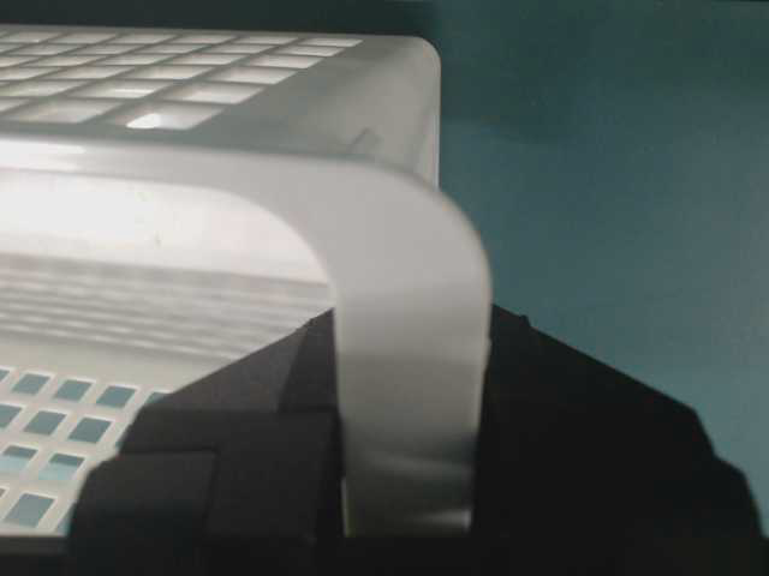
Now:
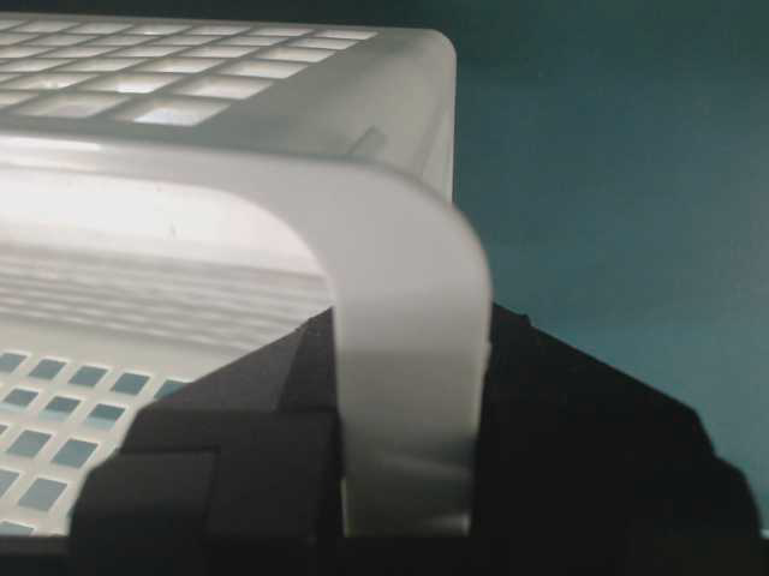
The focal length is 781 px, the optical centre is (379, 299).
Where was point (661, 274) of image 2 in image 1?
[675, 310]
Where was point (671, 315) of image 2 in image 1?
[685, 353]
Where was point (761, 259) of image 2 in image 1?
out of view
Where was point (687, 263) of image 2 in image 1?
[704, 298]
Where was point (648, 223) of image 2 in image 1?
[660, 256]
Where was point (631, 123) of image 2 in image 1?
[642, 146]
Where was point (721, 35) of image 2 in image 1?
[744, 50]
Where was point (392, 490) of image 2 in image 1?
moved
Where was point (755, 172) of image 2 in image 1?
out of view
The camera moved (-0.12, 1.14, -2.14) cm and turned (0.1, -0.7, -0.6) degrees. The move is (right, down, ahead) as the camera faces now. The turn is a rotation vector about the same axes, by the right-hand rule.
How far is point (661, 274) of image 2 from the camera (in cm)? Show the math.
Match in image 1: (675, 310)
Lens distortion: small
Corrected for the turn = (675, 310) rotated by (-0.1, 0.7, 0.6) degrees = (686, 315)
Parallax in y = 315 - 274 = 41 px
Pixels from centre = 315 - 299 = 16 px
Depth = (focal length * move down - pixels from centre * move ahead) / parallax = (781 * 1.14 - 16 * (-2.14)) / 41 = (890.34 - (-34.24)) / 41 = 924.58 / 41 = 22.6 cm
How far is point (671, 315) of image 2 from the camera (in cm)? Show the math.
Match in image 1: (685, 353)
Lens distortion: small
Corrected for the turn = (685, 353) rotated by (-0.1, 0.7, 0.6) degrees = (696, 358)
Parallax in y = 358 - 315 = 43 px
Pixels from centre = 358 - 299 = 59 px
Depth = (focal length * move down - pixels from centre * move ahead) / parallax = (781 * 1.14 - 59 * (-2.14)) / 43 = (890.34 - (-126.26)) / 43 = 1016.6 / 43 = 23.6 cm
